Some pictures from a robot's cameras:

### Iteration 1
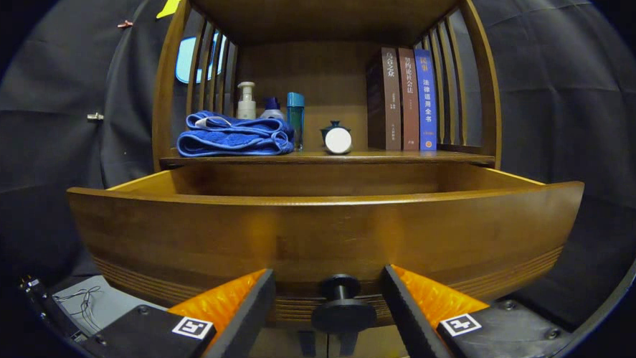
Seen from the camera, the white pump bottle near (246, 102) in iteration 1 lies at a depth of 490 millimetres.
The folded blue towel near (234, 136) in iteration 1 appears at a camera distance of 319 millimetres.

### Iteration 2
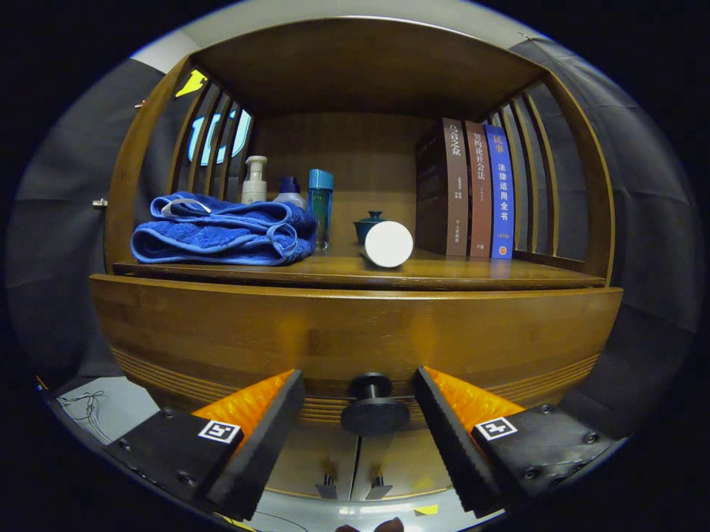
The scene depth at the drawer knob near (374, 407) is 106 millimetres.
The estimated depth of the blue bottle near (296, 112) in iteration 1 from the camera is 487 millimetres.
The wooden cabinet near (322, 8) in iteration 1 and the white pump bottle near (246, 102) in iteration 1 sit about 302 millimetres from each other.
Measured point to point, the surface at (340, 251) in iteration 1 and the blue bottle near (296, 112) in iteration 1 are 413 millimetres apart.
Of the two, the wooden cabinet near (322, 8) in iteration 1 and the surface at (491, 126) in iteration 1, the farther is the wooden cabinet near (322, 8) in iteration 1.
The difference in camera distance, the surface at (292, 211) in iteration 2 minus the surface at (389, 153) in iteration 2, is -250 millimetres.
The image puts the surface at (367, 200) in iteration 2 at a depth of 477 millimetres.
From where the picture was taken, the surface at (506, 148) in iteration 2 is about 298 millimetres away.
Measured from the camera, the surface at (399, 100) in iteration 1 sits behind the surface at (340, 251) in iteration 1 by 308 millimetres.
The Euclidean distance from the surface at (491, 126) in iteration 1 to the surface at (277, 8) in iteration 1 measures 496 millimetres.
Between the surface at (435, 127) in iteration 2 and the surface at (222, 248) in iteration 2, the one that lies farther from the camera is the surface at (435, 127) in iteration 2.
